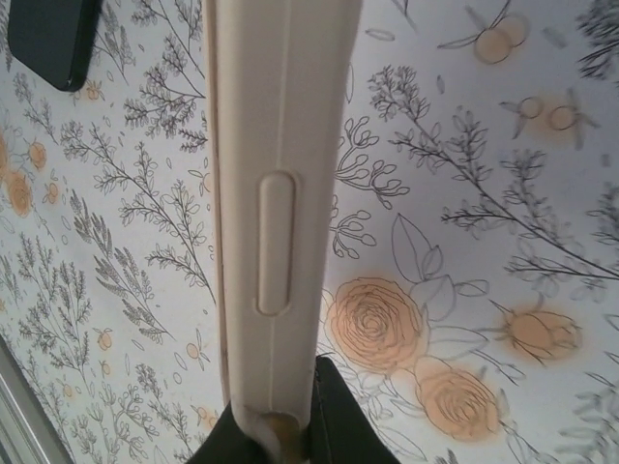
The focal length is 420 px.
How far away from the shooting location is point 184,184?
199 mm

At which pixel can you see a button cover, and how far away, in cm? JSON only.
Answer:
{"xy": [279, 193], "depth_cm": 5.0}

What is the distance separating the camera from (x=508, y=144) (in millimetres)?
133

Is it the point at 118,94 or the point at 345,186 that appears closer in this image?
the point at 345,186

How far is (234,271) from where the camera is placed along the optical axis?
0.055 m

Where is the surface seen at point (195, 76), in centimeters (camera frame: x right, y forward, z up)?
(-5.2, 18.6, 7.1)

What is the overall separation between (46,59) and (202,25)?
0.109m

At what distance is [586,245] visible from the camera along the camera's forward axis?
128mm

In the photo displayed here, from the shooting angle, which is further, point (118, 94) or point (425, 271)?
point (118, 94)

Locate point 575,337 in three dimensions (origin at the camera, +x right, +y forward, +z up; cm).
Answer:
(8.2, 13.3, -3.3)

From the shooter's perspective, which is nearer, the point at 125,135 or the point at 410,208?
the point at 410,208

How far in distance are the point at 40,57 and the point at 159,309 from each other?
0.159m

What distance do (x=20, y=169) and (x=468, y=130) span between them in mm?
278

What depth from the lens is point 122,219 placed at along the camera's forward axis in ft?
0.738

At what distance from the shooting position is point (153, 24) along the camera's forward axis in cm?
19.3

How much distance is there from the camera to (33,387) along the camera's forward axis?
0.304 meters

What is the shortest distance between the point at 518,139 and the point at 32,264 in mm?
302

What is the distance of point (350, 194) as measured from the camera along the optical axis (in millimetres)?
160
